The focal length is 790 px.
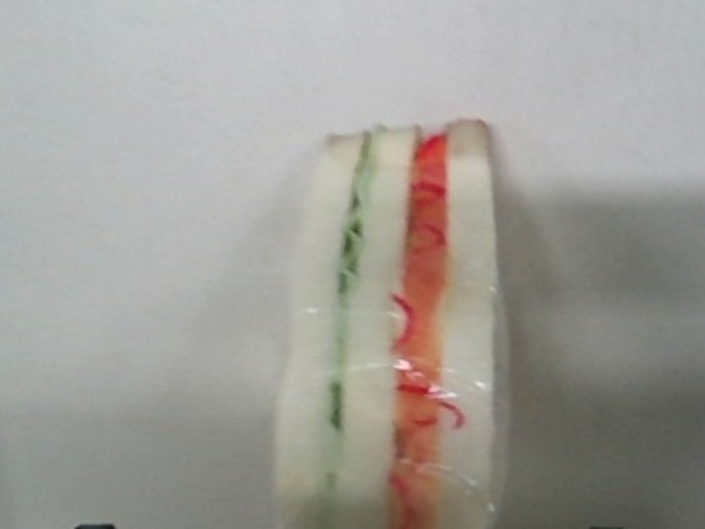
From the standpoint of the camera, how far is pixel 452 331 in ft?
0.542

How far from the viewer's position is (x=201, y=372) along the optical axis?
0.256 meters

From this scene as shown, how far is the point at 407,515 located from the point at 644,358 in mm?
105

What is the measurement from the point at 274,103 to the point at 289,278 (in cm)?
5.2

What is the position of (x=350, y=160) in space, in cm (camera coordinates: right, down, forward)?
(0.0, -2.7, 20.6)

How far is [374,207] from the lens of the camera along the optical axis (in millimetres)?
185

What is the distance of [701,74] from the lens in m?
0.207

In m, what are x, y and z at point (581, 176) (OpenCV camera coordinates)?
(0.065, -0.025, 0.219)

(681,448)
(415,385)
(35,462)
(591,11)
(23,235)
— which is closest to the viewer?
(415,385)

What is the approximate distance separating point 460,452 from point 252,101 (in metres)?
0.123

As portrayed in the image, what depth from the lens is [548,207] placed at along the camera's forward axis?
0.223 meters

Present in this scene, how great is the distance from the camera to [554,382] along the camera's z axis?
0.235m

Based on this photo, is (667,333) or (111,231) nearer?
(667,333)

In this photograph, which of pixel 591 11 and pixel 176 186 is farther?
pixel 176 186

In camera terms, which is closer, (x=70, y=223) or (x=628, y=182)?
(x=628, y=182)

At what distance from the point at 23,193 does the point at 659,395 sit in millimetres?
203

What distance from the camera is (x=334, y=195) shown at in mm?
191

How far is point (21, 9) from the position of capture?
0.237 metres

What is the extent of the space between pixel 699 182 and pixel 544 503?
0.360ft

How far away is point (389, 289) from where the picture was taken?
17.2 cm

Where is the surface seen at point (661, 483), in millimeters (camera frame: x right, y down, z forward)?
(96, 68, 237)

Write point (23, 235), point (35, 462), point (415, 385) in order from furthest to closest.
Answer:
point (35, 462) > point (23, 235) > point (415, 385)
